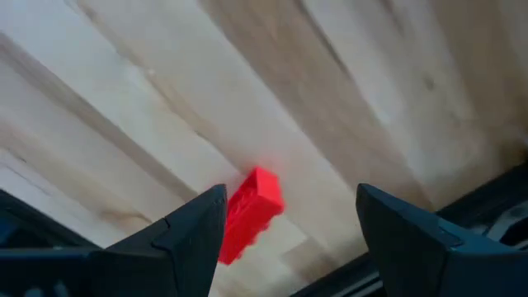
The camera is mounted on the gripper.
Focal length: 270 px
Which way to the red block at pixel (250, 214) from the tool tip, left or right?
left
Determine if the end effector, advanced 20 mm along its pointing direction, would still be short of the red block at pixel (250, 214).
yes
